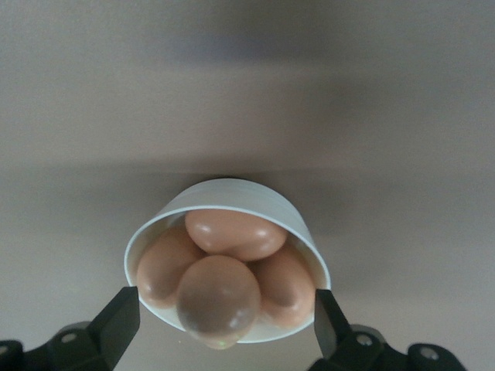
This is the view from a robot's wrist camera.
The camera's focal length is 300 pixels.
Can I get the width of the egg @ (218,300) in inches? Format: JSON
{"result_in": 1.7}
